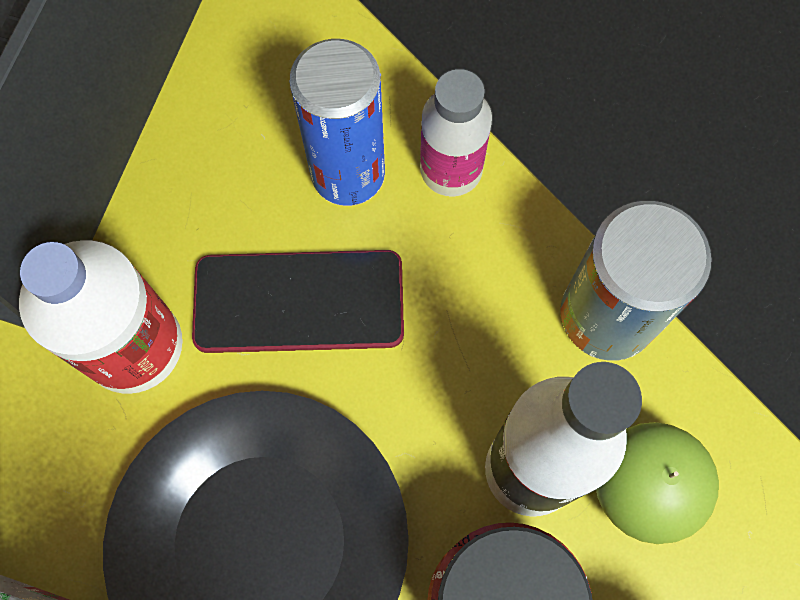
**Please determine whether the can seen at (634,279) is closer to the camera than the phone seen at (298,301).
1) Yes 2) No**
1)

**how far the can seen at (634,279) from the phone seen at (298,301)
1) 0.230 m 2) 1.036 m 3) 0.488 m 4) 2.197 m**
1)

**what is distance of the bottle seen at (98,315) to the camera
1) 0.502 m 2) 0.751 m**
1)

